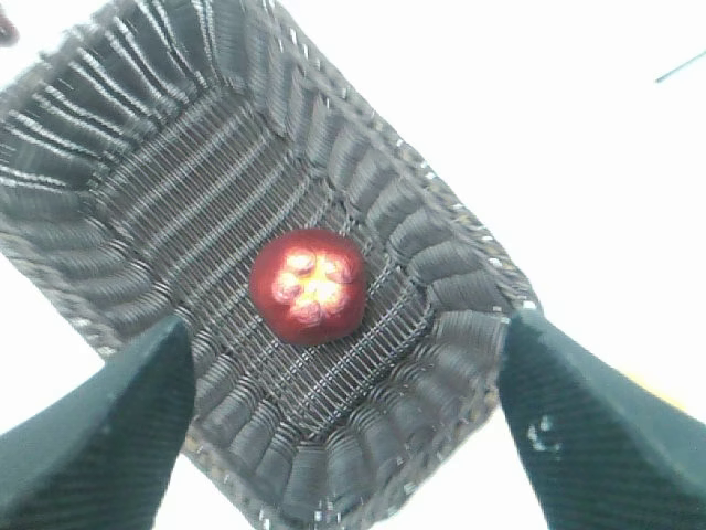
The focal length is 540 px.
<question>Hey, which is nearer the camera, the surface at (610, 201) or the surface at (114, 399)?</question>
<answer>the surface at (114, 399)</answer>
<question>Identify whichever of the surface at (1, 307) and the surface at (564, 340) lies farther from the camera.</question>
<answer>the surface at (1, 307)</answer>
<question>How far apart, point to point, are the surface at (669, 156) and the surface at (610, 201)? Answer in cm.</question>
<answer>about 5.2 centimetres</answer>
<question>How far does the surface at (180, 487) lie from the point of view of this shot? Answer in cm.</question>
<answer>about 31.3 centimetres</answer>
<question>Is the surface at (12, 295) more than 63 centimetres from where the picture was taken?</question>
<answer>nope</answer>
<question>how far away is the surface at (669, 156) from the camera in this shot
Answer in cm.</question>
<answer>about 36.6 centimetres</answer>
<question>how far is it the surface at (1, 307) to the surface at (114, 399)
Answer in cm.</question>
<answer>about 29.3 centimetres</answer>
<question>In three-dimensional space, how far apart are the surface at (564, 340) and the surface at (12, 295)? Answer in cm.</question>
<answer>about 32.7 centimetres</answer>
